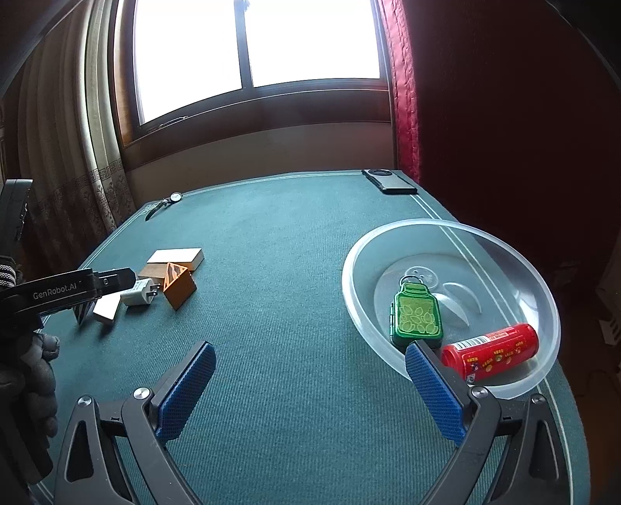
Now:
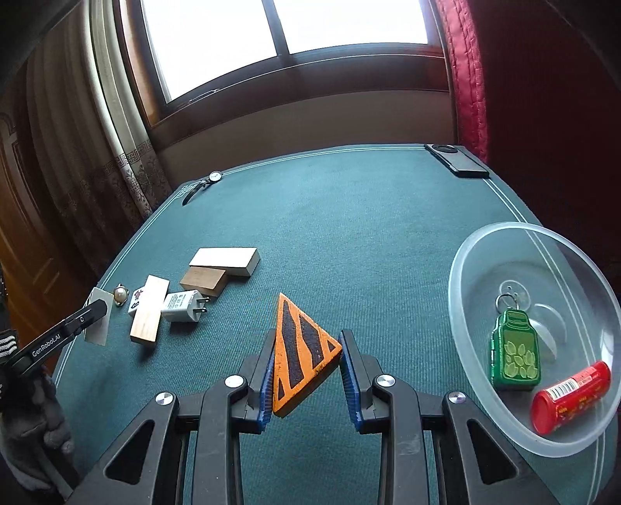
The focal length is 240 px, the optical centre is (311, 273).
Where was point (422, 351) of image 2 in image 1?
[325, 318]
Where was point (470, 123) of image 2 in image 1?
[407, 148]
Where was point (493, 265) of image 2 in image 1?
[401, 256]
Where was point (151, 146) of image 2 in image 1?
[122, 165]
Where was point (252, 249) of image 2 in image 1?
[198, 249]
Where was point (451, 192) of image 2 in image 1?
[374, 206]
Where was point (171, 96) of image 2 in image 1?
[145, 119]
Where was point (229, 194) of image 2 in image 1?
[185, 211]
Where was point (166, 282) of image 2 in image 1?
hidden
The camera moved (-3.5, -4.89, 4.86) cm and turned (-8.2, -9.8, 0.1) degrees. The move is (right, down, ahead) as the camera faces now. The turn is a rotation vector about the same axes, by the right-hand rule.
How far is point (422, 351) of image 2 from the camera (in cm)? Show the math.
In image 1: (325, 318)
Lens distortion: too large to triangulate
Depth by eye ≈ 16.0 cm
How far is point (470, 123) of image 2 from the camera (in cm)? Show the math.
In image 1: (407, 148)
Lens distortion: too large to triangulate
Depth by eye ≈ 37.2 cm
